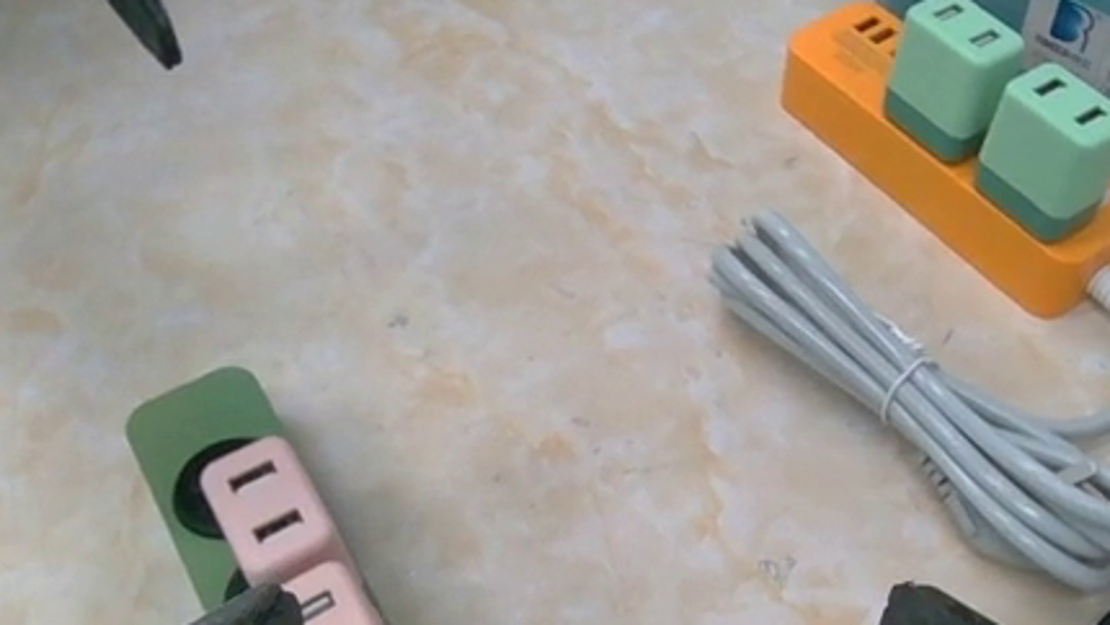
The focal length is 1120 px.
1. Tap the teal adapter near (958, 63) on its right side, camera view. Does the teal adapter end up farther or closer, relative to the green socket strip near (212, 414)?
closer
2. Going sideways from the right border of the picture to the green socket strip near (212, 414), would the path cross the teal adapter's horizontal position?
yes
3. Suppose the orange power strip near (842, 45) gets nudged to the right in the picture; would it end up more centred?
no
